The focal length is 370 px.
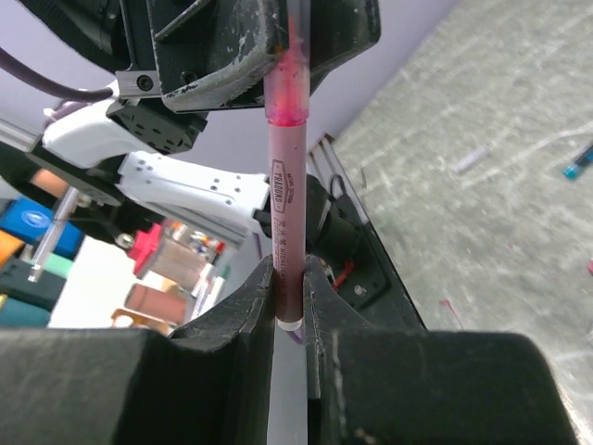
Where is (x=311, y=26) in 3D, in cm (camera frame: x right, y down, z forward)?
(0.2, -4.6, 8.6)

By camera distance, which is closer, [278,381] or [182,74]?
[182,74]

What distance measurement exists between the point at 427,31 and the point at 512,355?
0.72 metres

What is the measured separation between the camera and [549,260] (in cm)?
30.8

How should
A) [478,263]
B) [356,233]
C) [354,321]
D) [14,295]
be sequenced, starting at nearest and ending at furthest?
[354,321] < [478,263] < [356,233] < [14,295]

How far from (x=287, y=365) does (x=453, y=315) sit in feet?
0.82

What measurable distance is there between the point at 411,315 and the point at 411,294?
25 mm

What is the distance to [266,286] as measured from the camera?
110 mm

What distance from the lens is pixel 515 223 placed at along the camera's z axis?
1.135 feet

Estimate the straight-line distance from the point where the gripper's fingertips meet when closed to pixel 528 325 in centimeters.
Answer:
25.3

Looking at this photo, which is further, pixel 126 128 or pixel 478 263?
pixel 478 263

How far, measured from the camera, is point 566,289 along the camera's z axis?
0.29 m

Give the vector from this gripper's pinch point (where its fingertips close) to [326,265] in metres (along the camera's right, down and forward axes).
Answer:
(0.038, 0.045, 0.362)

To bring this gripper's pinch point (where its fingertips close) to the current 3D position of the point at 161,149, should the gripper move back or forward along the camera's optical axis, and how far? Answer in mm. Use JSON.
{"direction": "forward", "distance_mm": 146}

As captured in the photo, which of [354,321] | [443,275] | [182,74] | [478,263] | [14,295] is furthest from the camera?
[14,295]

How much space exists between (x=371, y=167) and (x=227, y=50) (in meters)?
0.48

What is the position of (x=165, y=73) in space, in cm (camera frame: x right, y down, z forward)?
(-4.9, -5.2, 12.8)

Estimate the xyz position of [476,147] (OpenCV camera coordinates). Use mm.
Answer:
(203, -85, 424)

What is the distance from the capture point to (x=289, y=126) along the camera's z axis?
9.6cm

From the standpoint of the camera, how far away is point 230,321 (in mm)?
83

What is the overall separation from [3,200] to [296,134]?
313.5 cm

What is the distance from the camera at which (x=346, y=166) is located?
24.61 inches

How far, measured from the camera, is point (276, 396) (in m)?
0.49

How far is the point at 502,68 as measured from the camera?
0.45m

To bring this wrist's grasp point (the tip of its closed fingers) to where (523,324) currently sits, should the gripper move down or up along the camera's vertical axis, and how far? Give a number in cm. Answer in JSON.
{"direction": "down", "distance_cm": 6.9}

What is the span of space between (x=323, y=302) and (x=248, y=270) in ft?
2.12

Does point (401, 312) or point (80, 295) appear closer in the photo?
point (401, 312)
